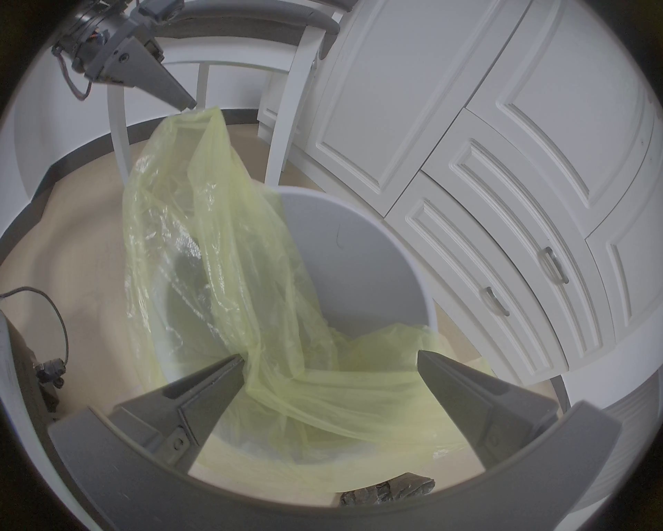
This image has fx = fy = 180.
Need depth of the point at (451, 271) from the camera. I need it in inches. 17.5 inches from the camera.
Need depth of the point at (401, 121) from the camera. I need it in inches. 14.0 inches from the camera.
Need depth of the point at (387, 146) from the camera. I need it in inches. 16.3 inches from the camera.
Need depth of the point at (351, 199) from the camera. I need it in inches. 22.9 inches from the camera.
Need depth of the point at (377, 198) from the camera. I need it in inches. 20.1 inches from the camera.
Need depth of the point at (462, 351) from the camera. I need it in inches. 17.9 inches from the camera.
